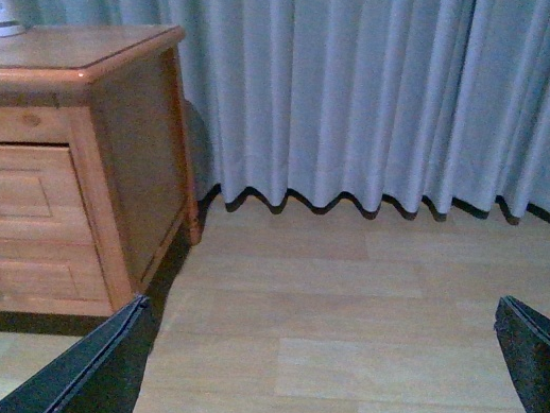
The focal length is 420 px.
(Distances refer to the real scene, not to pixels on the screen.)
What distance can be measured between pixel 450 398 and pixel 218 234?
0.654 meters

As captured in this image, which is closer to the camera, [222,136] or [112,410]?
[112,410]

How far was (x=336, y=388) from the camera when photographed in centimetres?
69.2

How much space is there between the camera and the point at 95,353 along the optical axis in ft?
0.257

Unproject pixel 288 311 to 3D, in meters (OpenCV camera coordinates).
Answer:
(0.027, 0.214, 0.854)

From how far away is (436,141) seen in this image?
3.474 feet

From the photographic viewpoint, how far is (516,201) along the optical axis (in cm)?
113.2

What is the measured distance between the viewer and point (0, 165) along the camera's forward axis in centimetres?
54.8

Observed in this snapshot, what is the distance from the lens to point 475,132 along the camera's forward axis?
1.060 meters

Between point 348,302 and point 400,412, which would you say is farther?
point 348,302

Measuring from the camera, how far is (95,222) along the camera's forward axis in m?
0.586

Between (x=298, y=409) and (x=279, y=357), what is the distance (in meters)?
0.110

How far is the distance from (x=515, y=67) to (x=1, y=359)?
1184 millimetres

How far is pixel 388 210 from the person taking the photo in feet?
3.926

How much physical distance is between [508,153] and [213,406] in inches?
36.73

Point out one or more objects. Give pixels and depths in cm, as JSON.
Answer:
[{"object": "pale wood-plank floor", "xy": [372, 361], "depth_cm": 74.3}]

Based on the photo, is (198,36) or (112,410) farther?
(198,36)

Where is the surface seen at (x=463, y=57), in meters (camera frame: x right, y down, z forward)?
(0.416, -0.328, 0.924)
